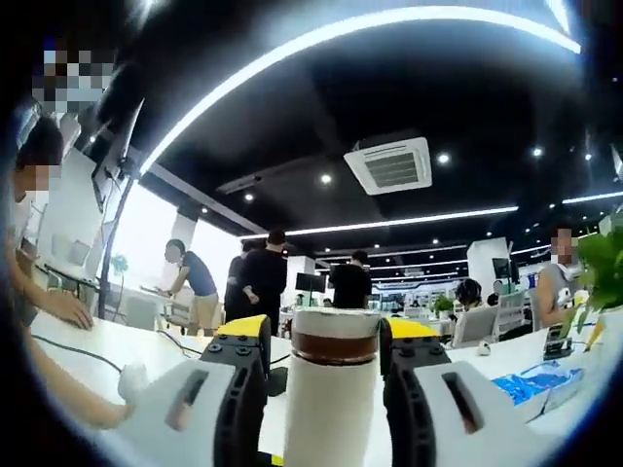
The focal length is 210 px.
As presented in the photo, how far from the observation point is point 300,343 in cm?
10.5

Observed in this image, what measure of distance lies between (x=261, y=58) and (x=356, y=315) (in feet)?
5.91

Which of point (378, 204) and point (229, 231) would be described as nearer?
point (378, 204)

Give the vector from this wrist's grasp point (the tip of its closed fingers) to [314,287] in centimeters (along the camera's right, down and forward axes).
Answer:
(-14.3, 108.8, 364.4)

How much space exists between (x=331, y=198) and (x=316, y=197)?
0.26m

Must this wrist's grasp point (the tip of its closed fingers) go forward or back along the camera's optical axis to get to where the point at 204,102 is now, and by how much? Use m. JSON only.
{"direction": "forward", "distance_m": 1.339}

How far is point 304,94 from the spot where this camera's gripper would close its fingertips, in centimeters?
224.6

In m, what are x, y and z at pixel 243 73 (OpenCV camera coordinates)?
(-0.648, -1.276, 1.263)

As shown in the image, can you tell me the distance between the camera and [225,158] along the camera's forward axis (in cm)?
278.0

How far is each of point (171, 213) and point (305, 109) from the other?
3.65 m

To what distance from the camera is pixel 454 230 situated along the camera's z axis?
433.1 centimetres

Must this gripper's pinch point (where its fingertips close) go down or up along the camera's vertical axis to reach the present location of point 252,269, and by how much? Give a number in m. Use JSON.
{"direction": "down", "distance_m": 0.344}

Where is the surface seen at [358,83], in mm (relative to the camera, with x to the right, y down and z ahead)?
(364, -1424, 1651)

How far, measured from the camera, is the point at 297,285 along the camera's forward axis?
3.80 m

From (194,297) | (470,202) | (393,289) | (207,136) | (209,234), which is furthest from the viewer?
(393,289)

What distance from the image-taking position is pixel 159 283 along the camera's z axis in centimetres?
301.0

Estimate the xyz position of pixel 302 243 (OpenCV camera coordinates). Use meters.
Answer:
(-0.546, 0.466, 5.715)

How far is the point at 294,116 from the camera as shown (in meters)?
2.11

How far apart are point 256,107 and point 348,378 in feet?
8.20

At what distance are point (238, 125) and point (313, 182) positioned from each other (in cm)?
150.5

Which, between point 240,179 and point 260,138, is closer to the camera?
point 260,138

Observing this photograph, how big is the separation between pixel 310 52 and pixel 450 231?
15.658 feet

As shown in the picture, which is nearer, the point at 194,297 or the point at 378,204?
the point at 194,297

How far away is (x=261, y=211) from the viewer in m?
4.29

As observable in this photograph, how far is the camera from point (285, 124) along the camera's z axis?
221.8 cm

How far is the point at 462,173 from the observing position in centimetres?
255.6

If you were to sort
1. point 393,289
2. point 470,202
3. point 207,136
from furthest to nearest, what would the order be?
1. point 393,289
2. point 470,202
3. point 207,136
